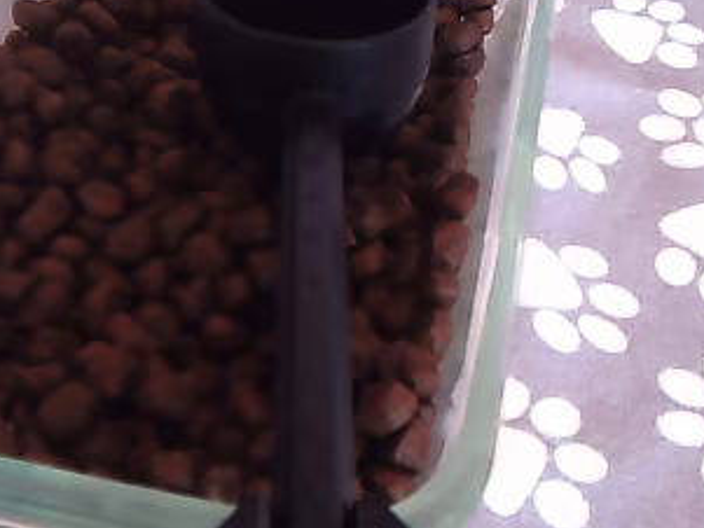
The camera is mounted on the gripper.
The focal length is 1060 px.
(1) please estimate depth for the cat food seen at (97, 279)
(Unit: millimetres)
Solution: Approximately 183 millimetres.
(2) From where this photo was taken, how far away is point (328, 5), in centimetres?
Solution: Approximately 20.9 centimetres.
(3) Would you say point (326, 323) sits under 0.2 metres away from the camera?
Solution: Yes.
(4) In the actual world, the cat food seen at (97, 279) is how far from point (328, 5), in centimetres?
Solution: Approximately 7.1 centimetres.
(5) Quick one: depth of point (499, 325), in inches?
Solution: Approximately 6.3 inches.
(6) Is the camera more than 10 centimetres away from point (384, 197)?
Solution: Yes.
